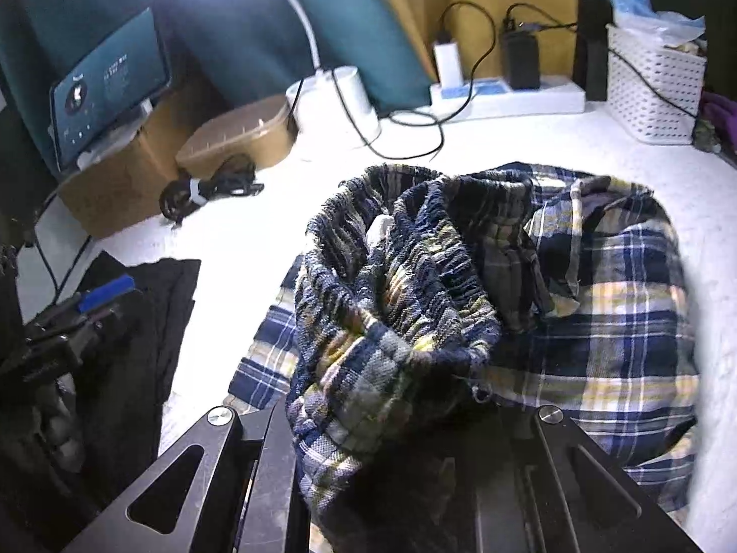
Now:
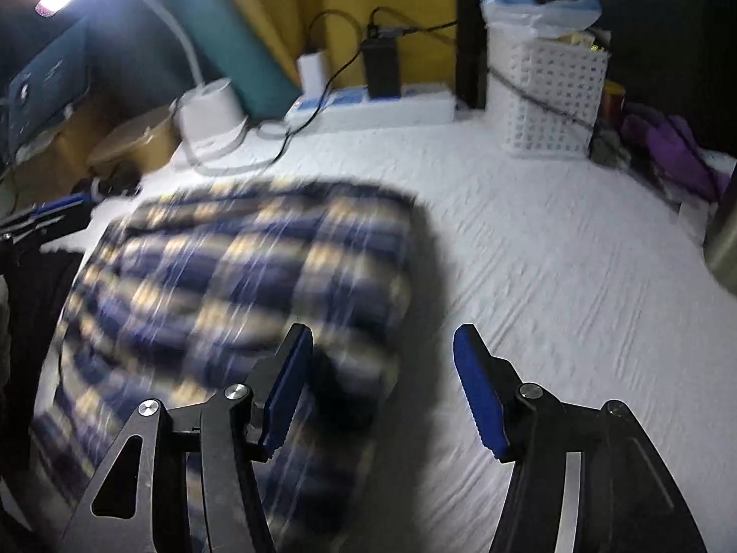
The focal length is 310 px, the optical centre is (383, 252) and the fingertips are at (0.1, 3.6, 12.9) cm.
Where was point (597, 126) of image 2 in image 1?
[697, 117]
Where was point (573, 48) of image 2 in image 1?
[686, 54]
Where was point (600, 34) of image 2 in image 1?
[701, 43]
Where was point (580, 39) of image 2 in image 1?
[690, 48]
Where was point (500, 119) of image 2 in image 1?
[630, 111]
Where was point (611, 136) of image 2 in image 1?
[708, 125]
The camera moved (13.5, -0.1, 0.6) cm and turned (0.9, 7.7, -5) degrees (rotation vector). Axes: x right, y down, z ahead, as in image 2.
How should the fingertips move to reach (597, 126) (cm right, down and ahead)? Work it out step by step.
Match in image 1: (697, 117)
Lens distortion: too large to triangulate
Depth ~ 21.4 cm
Right of the camera ~ 19.4 cm
Down from the camera ~ -11.4 cm
From the fingertips = (right, down, depth) - fingertips = (19.4, -11.4, 21.4) - (0.1, 3.6, 12.9) = (19.3, -15.0, 8.5) cm
Between the fingers? no
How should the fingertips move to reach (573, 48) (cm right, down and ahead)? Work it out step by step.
Match in image 1: (686, 54)
Lens distortion: too large to triangulate
Depth ~ 16.5 cm
Right of the camera ~ 14.6 cm
Down from the camera ~ -15.7 cm
From the fingertips = (right, down, depth) - fingertips = (14.6, -15.7, 16.5) - (0.1, 3.6, 12.9) = (14.5, -19.3, 3.6) cm
Between the fingers? no
